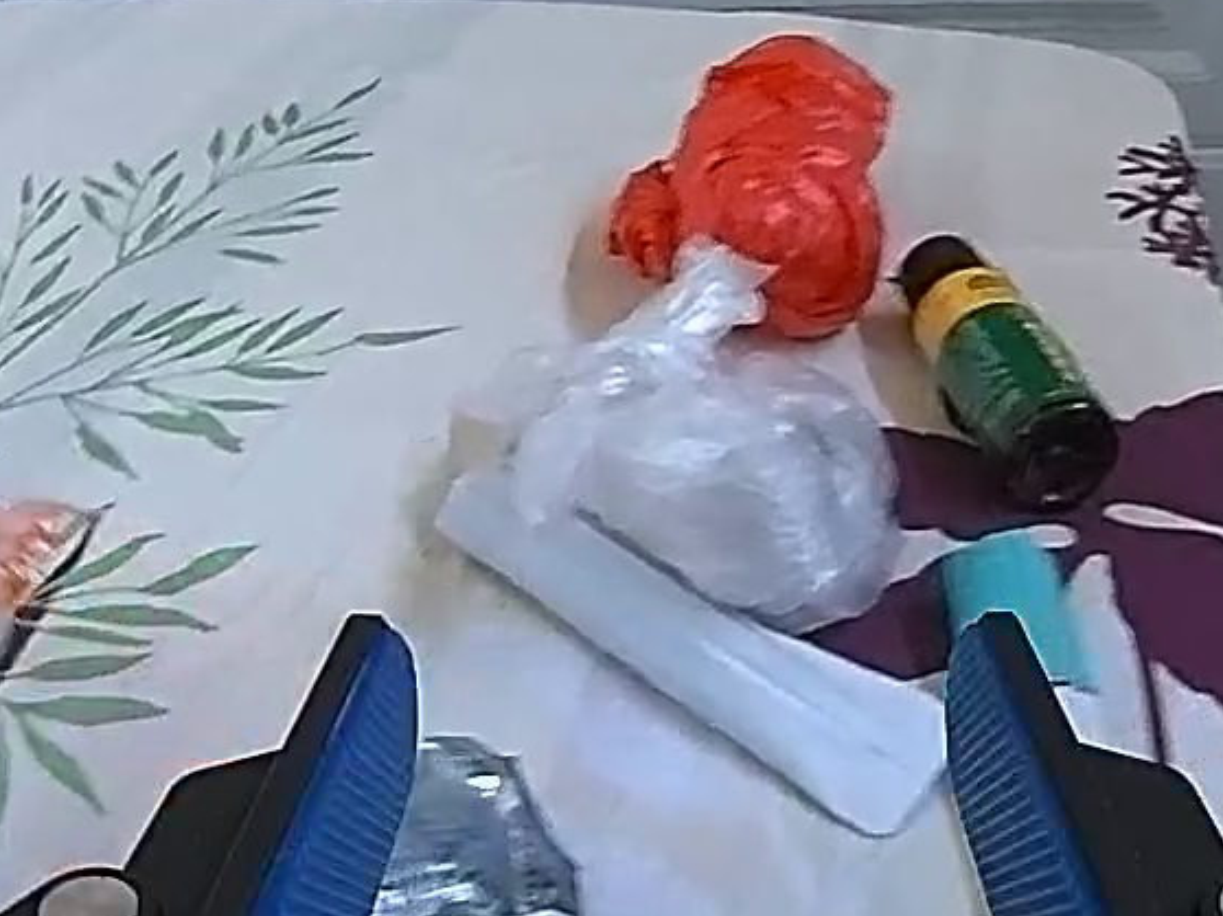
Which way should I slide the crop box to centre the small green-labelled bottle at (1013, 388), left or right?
right
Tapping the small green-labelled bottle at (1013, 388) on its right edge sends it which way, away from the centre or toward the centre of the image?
toward the centre
